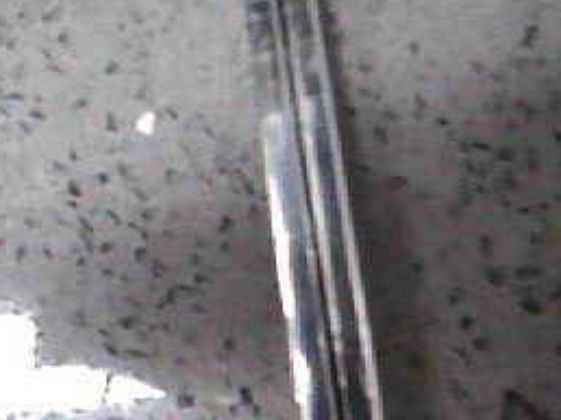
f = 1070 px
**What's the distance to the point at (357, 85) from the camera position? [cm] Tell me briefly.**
Measured from the camera, the point at (357, 85) is 15.4 cm away.

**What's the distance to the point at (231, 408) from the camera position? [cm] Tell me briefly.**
Measured from the camera, the point at (231, 408) is 16.0 cm away.

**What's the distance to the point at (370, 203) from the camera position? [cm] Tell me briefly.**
Measured from the camera, the point at (370, 203) is 15.6 cm away.

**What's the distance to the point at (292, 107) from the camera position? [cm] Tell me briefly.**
Measured from the camera, the point at (292, 107) is 15.4 cm away.

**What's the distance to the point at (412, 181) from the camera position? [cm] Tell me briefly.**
Measured from the camera, the point at (412, 181) is 15.5 cm away.

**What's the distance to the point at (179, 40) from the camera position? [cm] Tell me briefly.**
Measured from the camera, the point at (179, 40) is 15.4 cm away.

